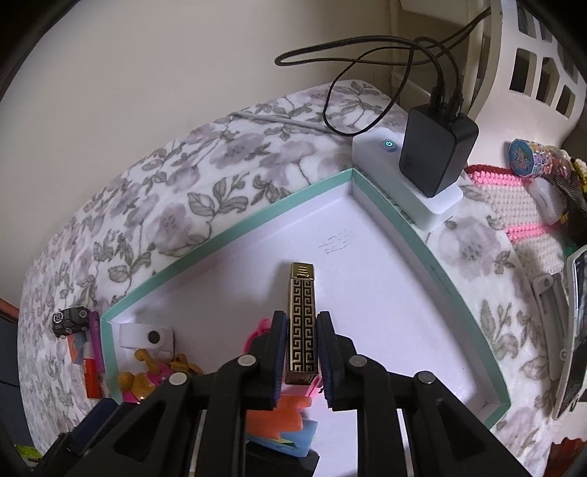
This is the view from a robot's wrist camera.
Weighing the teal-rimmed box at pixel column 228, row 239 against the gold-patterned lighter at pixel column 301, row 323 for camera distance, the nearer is the gold-patterned lighter.
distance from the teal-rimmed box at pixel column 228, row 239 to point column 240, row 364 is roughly 124 mm
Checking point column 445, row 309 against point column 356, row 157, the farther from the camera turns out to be point column 356, row 157.
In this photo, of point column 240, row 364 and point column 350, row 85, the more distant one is point column 350, row 85.
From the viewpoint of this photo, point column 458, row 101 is 85 mm away.
